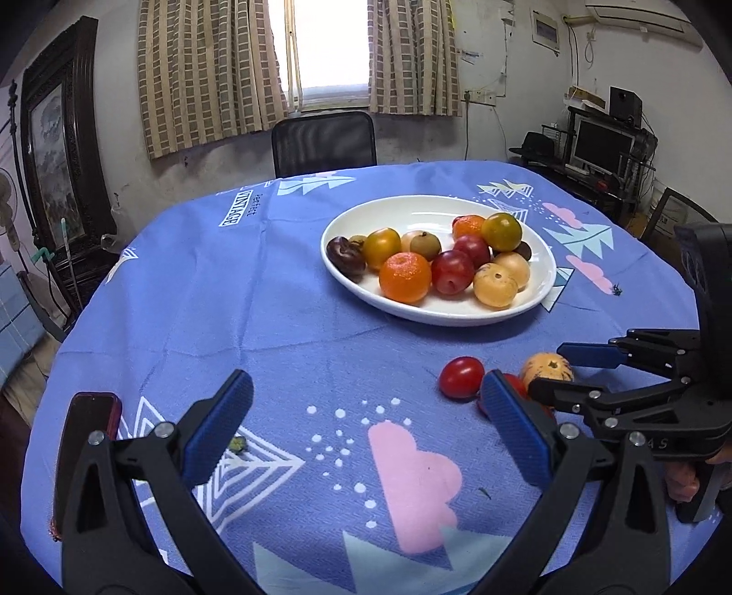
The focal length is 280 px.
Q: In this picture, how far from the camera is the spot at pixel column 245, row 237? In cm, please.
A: About 37 centimetres from the camera.
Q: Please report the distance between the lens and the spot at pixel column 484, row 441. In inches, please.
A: Somewhere near 6 inches.
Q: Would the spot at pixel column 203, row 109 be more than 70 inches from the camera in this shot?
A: no
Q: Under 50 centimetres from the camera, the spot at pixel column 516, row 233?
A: yes
